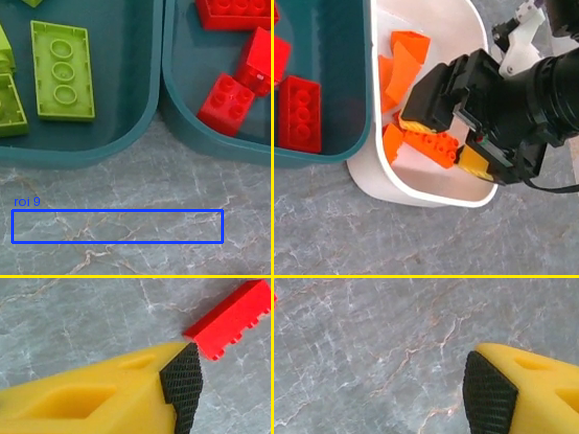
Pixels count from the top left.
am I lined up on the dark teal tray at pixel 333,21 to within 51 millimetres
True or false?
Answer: false
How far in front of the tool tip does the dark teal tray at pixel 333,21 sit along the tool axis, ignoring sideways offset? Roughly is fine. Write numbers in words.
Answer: three hundred sixty-two millimetres
